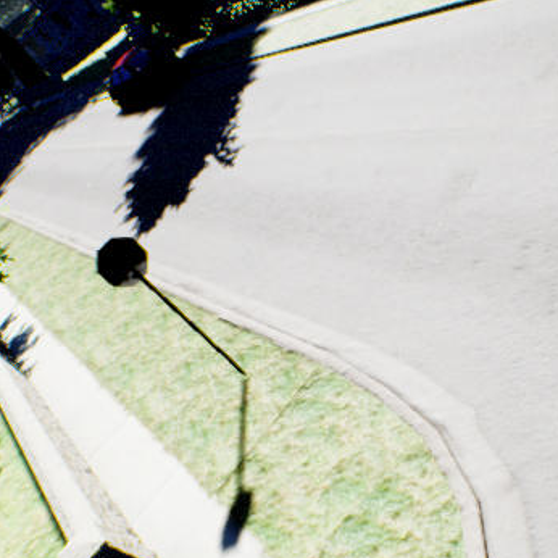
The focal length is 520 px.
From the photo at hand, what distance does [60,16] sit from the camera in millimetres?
71183

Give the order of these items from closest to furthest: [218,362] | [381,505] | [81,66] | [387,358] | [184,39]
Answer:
1. [381,505]
2. [387,358]
3. [218,362]
4. [184,39]
5. [81,66]

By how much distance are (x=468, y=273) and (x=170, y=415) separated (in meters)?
4.37

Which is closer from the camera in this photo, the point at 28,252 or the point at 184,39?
the point at 28,252

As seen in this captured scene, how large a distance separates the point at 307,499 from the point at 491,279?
122 inches

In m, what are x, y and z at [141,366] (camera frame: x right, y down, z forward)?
(-2.16, 1.46, 8.58)

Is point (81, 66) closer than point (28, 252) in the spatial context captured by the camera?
No

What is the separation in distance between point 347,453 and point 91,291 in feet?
29.2

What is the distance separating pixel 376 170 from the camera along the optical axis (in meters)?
8.93

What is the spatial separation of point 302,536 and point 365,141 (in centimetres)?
746

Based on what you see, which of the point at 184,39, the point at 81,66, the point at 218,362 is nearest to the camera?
the point at 218,362

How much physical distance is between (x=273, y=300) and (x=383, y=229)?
6.37ft

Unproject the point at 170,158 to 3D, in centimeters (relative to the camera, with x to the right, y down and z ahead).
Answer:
(-306, -339, 1669)

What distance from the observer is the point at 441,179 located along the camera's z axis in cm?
760

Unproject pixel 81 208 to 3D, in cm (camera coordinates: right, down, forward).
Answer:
(-623, -208, 1853)

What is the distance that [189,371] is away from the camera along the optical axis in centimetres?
765

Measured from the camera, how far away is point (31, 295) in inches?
573

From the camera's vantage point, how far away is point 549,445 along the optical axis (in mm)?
3824

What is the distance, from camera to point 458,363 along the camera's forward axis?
16.4 feet

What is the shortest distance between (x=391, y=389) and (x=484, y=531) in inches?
73.5

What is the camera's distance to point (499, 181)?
22.2 ft

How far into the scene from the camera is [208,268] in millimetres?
9996

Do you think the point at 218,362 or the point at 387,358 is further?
the point at 218,362
